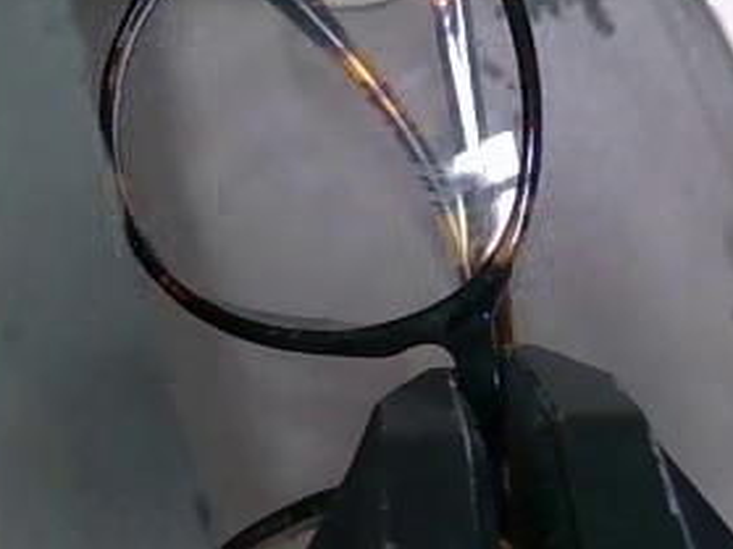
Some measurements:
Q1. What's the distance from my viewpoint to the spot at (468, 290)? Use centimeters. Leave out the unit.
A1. 10.5

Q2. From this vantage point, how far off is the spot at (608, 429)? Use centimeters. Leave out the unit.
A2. 7.5

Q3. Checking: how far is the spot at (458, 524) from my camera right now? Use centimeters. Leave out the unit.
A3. 6.7

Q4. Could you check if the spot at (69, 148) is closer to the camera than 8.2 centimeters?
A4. No

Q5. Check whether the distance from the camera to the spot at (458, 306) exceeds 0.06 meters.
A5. Yes

